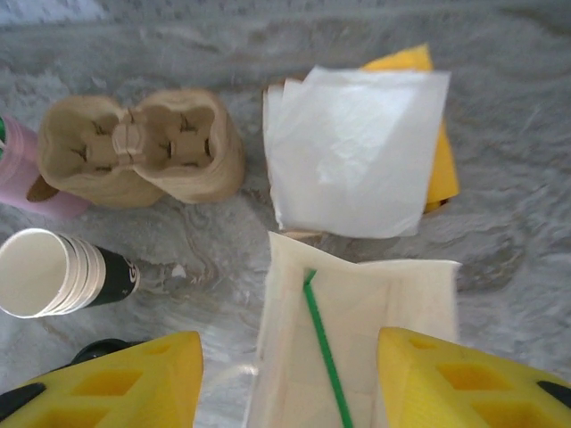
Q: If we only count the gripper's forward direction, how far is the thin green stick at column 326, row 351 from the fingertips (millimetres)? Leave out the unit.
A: 249
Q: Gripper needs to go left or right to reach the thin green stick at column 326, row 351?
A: right
